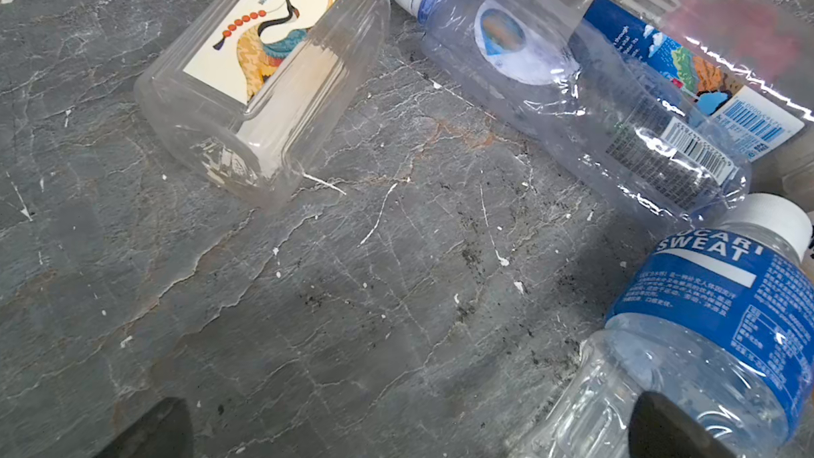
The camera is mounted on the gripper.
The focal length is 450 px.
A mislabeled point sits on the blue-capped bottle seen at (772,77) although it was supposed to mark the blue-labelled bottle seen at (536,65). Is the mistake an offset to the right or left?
right
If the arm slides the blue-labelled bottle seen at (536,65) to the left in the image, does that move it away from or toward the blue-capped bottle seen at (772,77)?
away from
